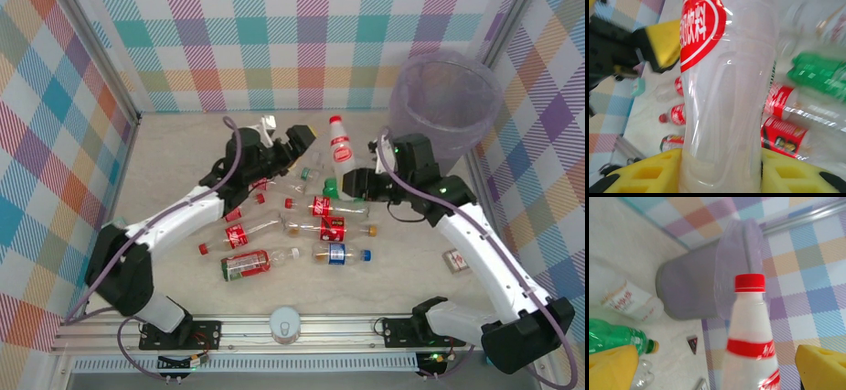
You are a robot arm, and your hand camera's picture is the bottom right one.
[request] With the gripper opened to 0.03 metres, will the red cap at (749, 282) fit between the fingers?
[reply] yes
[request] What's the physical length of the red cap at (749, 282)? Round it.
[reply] around 0.03 metres
